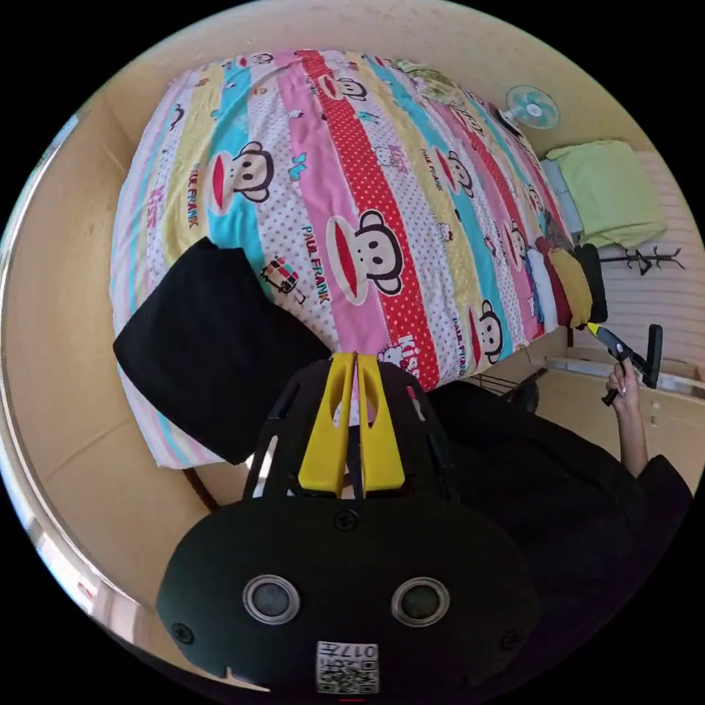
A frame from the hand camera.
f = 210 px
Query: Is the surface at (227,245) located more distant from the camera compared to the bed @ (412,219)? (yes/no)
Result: no
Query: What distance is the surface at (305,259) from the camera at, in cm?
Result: 38.1 centimeters
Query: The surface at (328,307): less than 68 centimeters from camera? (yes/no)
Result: yes
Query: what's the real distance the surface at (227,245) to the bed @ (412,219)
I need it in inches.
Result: 16.8 inches
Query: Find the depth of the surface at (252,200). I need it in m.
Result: 0.322 meters
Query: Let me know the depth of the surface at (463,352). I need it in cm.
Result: 50.9 centimeters
